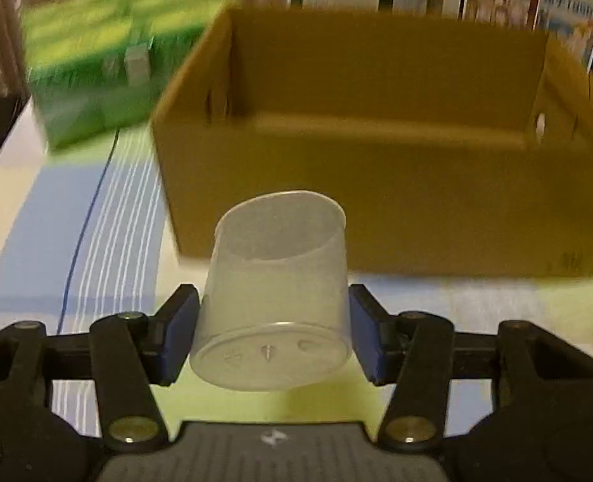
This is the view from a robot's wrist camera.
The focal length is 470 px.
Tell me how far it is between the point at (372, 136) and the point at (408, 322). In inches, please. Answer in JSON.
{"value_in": 6.7}
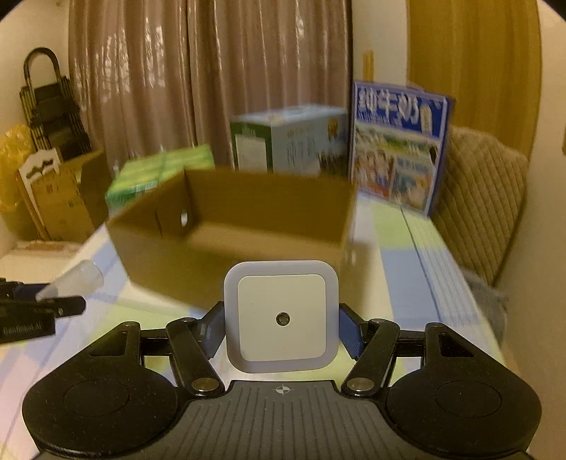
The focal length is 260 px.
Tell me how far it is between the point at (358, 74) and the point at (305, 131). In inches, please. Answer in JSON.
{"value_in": 31.8}
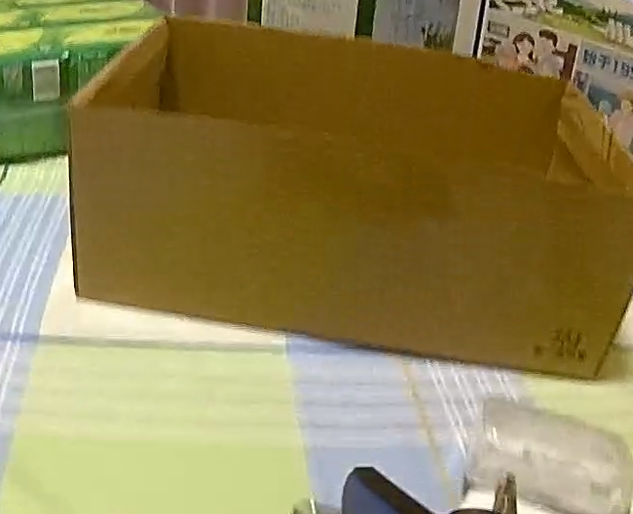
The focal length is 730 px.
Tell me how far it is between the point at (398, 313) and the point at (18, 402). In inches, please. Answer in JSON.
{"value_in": 8.6}
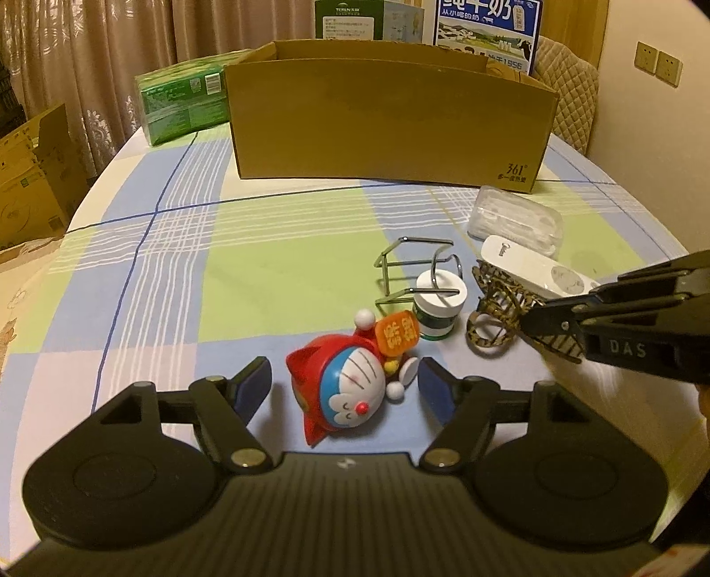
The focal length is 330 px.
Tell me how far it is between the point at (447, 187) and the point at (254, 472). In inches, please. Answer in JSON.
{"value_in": 13.4}
